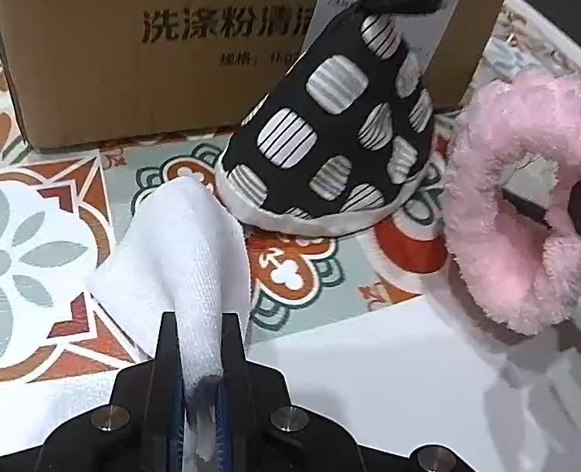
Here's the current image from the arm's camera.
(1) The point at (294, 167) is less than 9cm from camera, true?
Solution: no
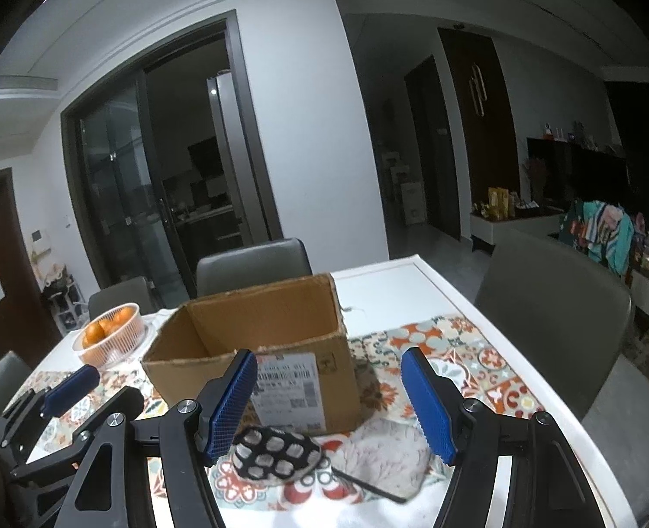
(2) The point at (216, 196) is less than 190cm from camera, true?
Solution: no
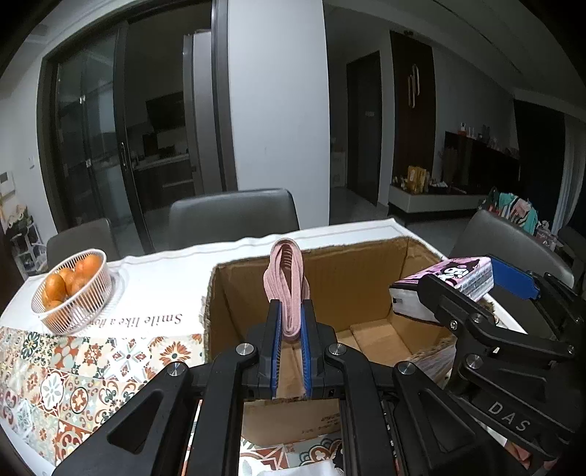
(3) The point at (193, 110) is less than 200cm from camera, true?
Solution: yes
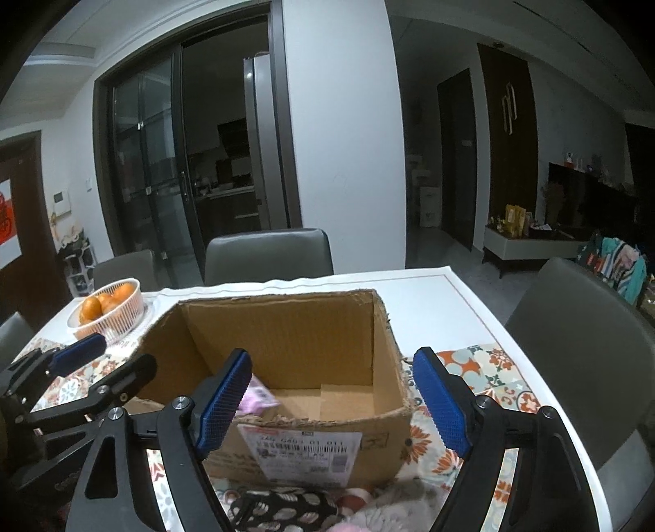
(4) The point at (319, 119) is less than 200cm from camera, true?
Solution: yes
